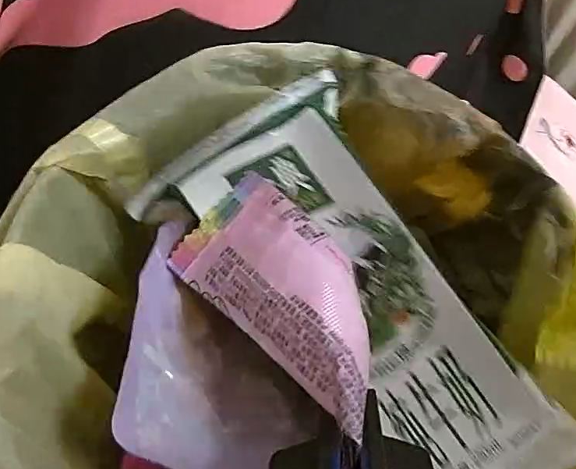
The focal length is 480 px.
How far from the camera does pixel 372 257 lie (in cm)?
13.5

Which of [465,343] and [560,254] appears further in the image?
[560,254]

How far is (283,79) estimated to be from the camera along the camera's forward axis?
0.158m

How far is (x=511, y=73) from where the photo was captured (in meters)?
0.753

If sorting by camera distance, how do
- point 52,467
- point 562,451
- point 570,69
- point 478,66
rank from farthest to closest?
point 570,69 → point 478,66 → point 562,451 → point 52,467

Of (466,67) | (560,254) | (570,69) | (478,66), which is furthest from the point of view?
(570,69)

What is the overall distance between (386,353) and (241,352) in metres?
0.044

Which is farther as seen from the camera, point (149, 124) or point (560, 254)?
point (560, 254)

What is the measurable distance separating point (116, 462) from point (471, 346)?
105mm

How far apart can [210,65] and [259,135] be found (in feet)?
0.118

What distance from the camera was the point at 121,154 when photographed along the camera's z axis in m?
0.135

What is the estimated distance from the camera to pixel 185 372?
108 mm

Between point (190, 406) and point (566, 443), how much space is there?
117 mm

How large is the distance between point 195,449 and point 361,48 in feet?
0.997

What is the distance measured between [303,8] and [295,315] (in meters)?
0.199

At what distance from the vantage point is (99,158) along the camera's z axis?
131 mm

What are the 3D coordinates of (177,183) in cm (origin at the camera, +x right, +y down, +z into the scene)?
(-3.1, -1.4, 13.1)

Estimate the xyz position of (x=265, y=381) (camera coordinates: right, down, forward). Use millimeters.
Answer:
(-6, 35, 110)

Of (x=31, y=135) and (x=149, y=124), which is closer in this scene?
(x=149, y=124)

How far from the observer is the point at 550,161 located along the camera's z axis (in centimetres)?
93.2

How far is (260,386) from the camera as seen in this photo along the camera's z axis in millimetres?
110

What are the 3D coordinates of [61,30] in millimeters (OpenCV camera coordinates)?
(-89, -80, 159)

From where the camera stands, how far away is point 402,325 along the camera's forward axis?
13.1 cm
